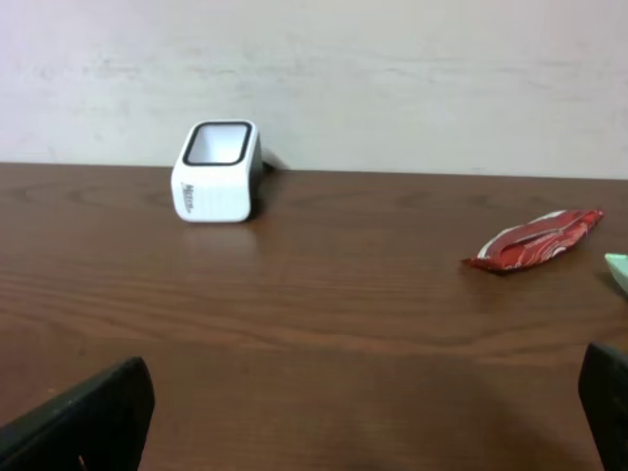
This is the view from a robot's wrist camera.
Q1. What's the minimum gripper opening that fits around the red packet at (527, 244)?
(a) 16.0 centimeters
(b) 8.1 centimeters
(c) 4.1 centimeters
A1. (c)

